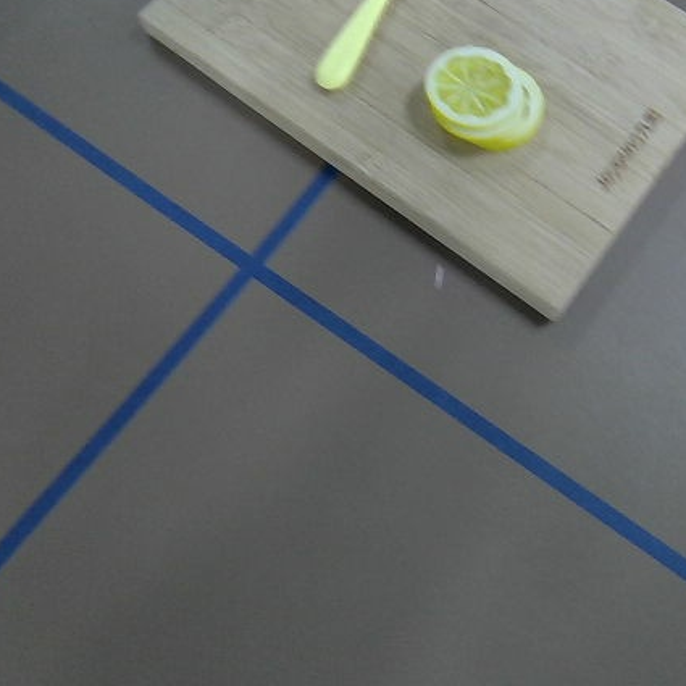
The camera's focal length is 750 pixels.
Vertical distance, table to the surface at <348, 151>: 1.5 cm.
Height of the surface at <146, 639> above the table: 0.0 cm.
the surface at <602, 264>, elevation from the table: 0.0 cm.
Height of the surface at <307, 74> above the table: 1.5 cm.
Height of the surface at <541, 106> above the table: 2.4 cm.
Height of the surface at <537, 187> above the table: 1.5 cm.
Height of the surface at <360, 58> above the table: 1.7 cm.
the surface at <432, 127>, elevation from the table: 1.5 cm.
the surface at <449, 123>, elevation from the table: 3.2 cm.
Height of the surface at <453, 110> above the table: 3.5 cm.
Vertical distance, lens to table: 41.9 cm.
